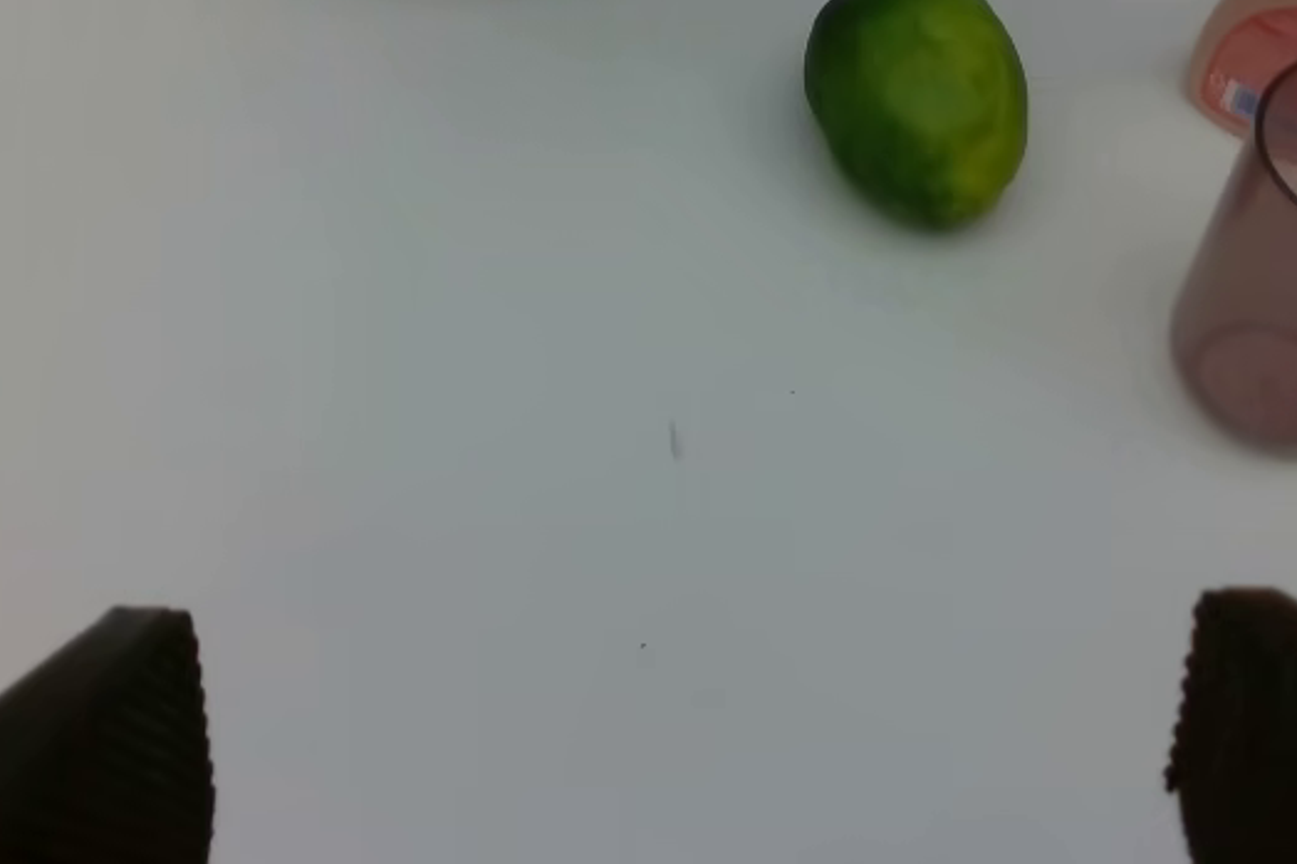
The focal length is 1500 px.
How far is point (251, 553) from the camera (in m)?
0.397
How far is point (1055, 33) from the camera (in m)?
0.526
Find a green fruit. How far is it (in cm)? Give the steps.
Location: (914, 68)
Endpoints: (827, 142), (1015, 54)
Span in pixels = √((1015 − 827)² + (142 − 54)²) = 208 px
Real span ≈ 6.1 cm
Distance from the camera = focal length × real span ÷ span in pixels = 1500 × 6.1 ÷ 208 = 44.0 cm
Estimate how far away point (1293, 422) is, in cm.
41.1
